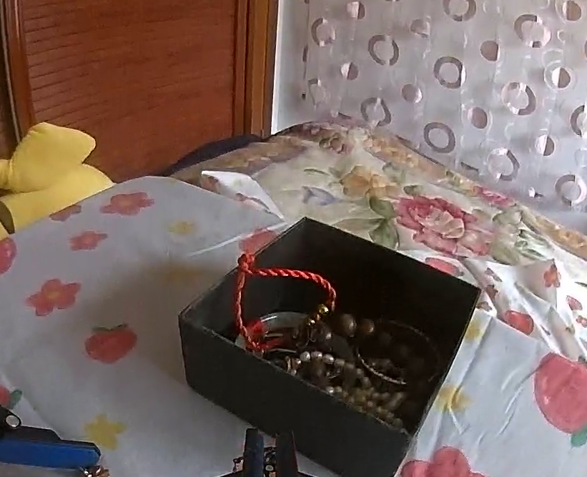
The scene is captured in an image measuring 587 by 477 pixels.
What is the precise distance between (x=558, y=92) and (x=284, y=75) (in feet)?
4.51

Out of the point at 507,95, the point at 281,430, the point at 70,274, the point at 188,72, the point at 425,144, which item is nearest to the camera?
the point at 281,430

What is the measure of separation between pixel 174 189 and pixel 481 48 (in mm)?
1756

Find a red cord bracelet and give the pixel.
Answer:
(272, 297)

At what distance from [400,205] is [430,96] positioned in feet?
3.61

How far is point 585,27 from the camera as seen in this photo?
4.543ft

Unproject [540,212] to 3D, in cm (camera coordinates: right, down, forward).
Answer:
(114.6, -17.7, 183.0)

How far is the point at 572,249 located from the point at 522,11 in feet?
3.75

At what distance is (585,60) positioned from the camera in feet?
4.75

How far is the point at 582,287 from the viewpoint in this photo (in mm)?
884

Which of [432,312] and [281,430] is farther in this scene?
[432,312]

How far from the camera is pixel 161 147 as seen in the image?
1145 mm

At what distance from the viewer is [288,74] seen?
2282mm

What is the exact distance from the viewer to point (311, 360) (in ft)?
0.77

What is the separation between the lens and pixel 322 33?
6.819ft

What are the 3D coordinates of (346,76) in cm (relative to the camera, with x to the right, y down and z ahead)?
(26.8, -82.7, 212.0)

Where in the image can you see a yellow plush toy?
(14,204)

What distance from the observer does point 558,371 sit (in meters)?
0.27

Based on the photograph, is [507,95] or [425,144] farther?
[425,144]
